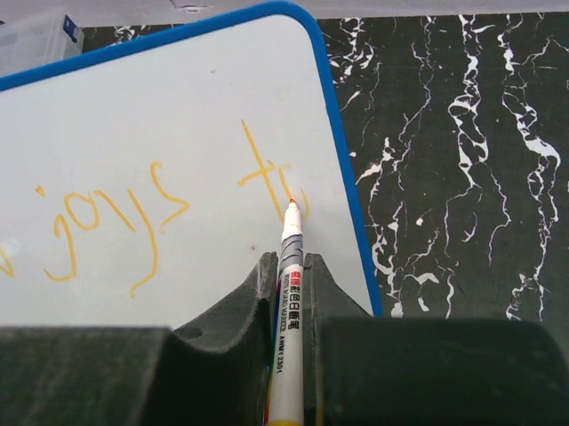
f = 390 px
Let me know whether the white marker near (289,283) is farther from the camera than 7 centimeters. Yes
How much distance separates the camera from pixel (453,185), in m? 0.310 meters
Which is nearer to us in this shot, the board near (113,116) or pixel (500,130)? The board near (113,116)
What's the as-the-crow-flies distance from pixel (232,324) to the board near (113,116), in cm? 15.0 centimeters
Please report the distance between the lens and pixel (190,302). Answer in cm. 23.7 centimeters
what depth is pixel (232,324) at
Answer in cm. 8.0 centimeters
